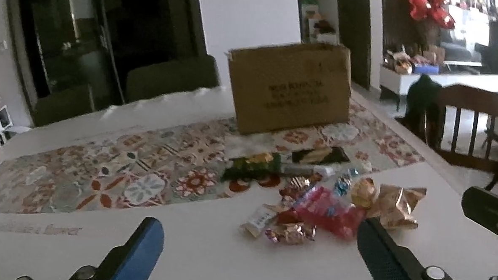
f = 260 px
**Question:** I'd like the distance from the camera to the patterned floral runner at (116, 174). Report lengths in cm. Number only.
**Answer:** 43.3

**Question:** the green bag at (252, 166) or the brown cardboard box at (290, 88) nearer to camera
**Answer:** green bag

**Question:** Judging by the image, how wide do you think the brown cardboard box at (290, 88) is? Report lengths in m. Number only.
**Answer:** 0.228

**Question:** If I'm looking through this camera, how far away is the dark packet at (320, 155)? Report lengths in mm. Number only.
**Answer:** 401

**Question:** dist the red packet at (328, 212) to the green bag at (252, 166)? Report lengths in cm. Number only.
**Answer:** 14.3

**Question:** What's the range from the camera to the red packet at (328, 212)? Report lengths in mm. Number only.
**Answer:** 277

